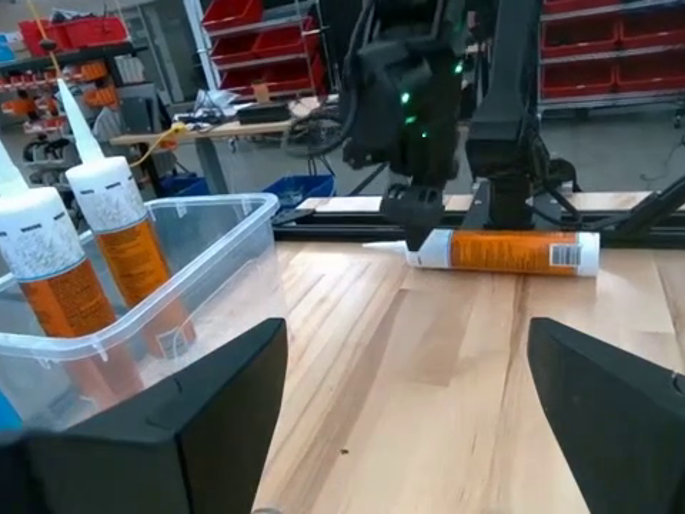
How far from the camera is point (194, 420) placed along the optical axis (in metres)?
0.063

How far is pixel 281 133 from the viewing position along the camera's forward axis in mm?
2142

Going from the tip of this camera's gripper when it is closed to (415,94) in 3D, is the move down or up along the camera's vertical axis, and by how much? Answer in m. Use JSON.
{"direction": "up", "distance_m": 0.150}

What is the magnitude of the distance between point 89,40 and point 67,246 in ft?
8.914

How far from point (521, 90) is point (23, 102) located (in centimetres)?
326.7

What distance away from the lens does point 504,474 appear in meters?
0.311

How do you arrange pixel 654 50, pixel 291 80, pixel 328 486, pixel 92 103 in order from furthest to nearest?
pixel 291 80
pixel 654 50
pixel 92 103
pixel 328 486

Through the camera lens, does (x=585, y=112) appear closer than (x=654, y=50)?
No

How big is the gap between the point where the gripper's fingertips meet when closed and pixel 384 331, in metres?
0.380

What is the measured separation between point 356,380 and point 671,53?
14.544ft

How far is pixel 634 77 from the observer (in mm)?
3736

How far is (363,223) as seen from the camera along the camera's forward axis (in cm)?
73.3

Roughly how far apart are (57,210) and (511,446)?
36.9cm

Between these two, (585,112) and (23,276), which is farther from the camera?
(585,112)

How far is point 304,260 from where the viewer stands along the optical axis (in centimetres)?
66.6

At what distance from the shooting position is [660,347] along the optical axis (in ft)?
1.262

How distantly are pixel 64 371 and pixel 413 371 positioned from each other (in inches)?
10.71

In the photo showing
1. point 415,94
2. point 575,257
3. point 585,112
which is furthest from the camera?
point 585,112

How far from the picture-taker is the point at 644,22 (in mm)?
3543

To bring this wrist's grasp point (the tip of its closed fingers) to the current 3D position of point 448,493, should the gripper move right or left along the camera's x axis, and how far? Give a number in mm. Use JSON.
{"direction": "right", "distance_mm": 56}

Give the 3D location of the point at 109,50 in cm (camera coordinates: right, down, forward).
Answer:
(-125.7, -111.5, 256.2)

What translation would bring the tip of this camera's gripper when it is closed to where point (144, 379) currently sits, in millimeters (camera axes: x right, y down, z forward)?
(-152, 64, 216)

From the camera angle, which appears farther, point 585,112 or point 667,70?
point 585,112

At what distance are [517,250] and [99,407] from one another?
42.4cm

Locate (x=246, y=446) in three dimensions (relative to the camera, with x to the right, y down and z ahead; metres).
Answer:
(-0.017, 0.033, 0.081)

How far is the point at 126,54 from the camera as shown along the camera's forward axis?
8.712 ft

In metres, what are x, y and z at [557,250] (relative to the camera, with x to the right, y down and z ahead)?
(0.235, -0.007, 0.491)
